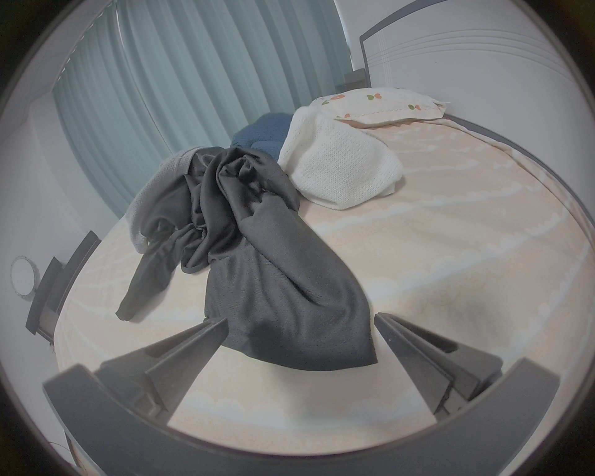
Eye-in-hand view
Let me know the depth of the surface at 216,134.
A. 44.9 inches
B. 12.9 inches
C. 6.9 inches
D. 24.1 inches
A. 44.9 inches
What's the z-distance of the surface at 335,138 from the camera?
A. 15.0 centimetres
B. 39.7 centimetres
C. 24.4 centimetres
A. 15.0 centimetres
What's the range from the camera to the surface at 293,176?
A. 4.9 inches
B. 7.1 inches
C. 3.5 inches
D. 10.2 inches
B. 7.1 inches
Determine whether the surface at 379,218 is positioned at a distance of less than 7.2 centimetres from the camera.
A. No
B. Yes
A. No
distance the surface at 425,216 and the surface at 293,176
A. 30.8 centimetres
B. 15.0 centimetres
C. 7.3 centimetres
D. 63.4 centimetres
B. 15.0 centimetres
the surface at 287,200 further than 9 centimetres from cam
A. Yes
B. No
A. Yes
